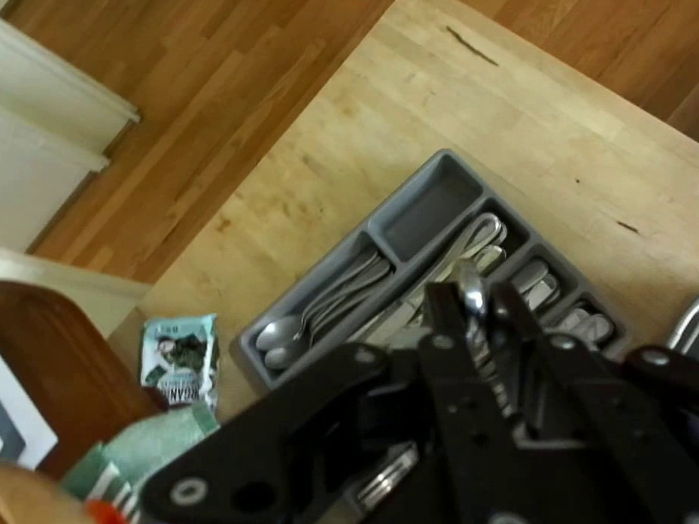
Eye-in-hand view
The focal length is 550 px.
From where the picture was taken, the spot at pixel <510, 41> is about 60.5 cm away.
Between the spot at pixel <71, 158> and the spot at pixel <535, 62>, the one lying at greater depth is the spot at pixel <71, 158>.
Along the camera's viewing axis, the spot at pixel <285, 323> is 59.2 cm out.
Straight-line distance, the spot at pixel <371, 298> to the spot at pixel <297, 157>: 21.4 cm.
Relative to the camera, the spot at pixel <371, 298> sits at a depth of 55.2 cm.
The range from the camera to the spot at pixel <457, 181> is 58.7 cm.
